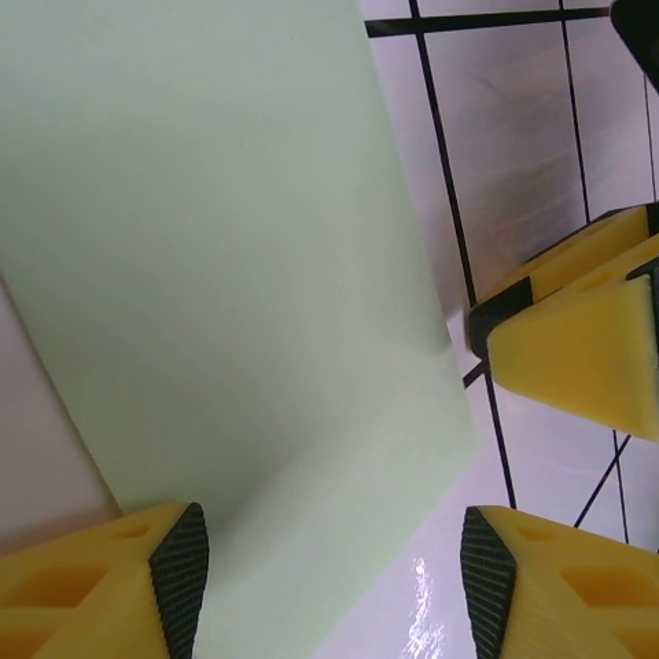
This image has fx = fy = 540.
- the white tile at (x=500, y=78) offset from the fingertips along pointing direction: 12.4 cm
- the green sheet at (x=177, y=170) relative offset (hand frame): Left: 2.8 cm, up: 5.5 cm and forward: 3.0 cm
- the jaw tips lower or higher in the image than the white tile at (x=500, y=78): Lower
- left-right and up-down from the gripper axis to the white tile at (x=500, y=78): Right: 5.4 cm and up: 6.8 cm
